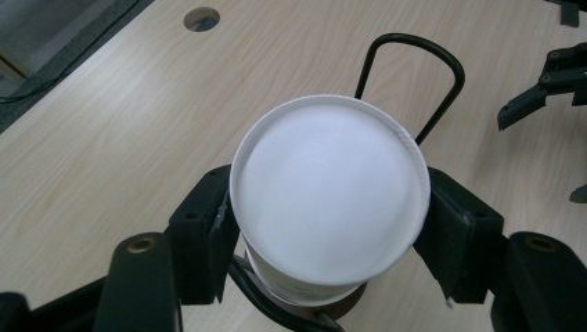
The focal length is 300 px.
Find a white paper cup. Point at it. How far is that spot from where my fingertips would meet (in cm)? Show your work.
Where the fingertips would meet: at (321, 183), depth ≈ 11.2 cm
White paper cup: at (331, 181), depth ≈ 8.0 cm
Ahead = object depth - fingertip depth = 8.0 - 11.2 = -3.2 cm
Right of the fingertips ≈ 0.0 cm
Down from the fingertips ≈ -0.2 cm
Straight-line distance = √(ahead² + right² + down²) = √((-3.2)² + 0.0² + (-0.2)²) = 3.2 cm
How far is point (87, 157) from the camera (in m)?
0.315
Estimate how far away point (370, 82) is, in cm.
34.6
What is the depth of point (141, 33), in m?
0.391
